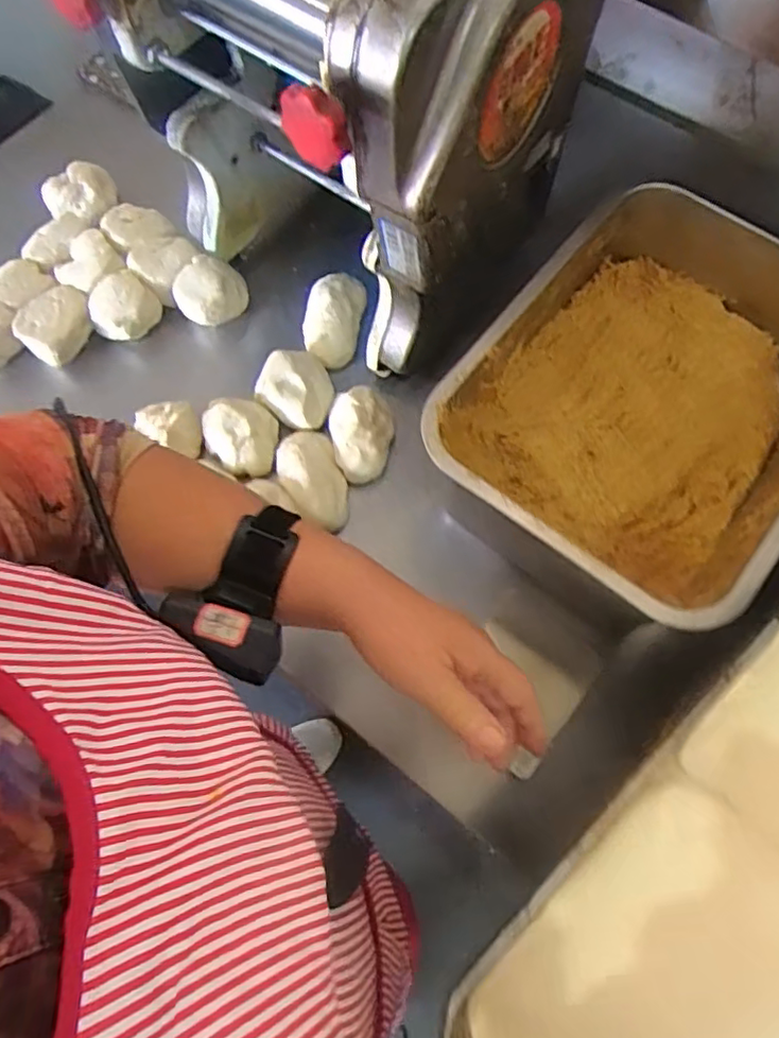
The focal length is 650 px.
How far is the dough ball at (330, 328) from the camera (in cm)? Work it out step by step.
Opposite edges: (345, 273), (323, 365)
Actual span: about 9.9 cm
Apparent span = sqrt((345 - 323)^2 + (365 - 273)^2) = 95 px
Distance = focal length * actual span / apparent span = 650 * 9.9 / 95 = 67.7 cm
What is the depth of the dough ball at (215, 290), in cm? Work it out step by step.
Opposite edges: (183, 266), (236, 319)
Actual span: about 7.8 cm
Apparent span = sqrt((236 - 183)^2 + (319 - 266)^2) = 75 px
Distance = focal length * actual span / apparent span = 650 * 7.8 / 75 = 67.6 cm
